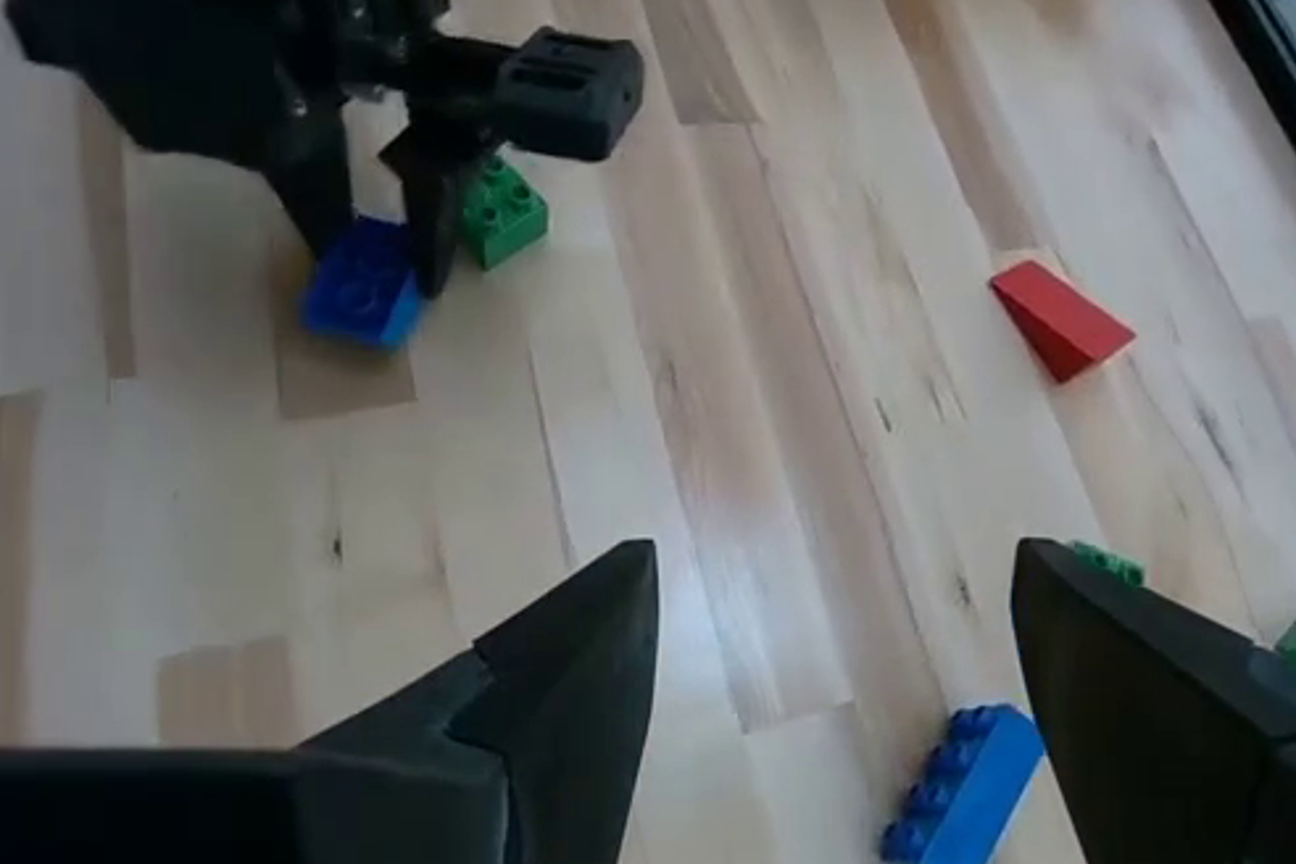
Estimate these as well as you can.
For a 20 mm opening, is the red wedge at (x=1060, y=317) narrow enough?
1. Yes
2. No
2.
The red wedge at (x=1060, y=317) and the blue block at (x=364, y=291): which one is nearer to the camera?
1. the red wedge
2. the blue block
2.
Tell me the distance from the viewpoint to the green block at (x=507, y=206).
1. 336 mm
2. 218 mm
1.
